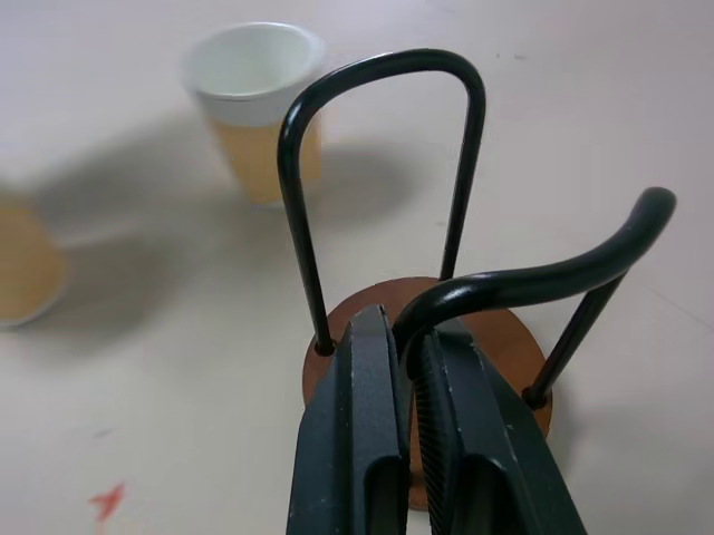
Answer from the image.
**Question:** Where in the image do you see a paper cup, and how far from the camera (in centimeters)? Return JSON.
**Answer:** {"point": [258, 107], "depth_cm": 21.6}

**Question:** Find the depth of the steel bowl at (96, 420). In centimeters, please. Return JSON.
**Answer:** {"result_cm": null}

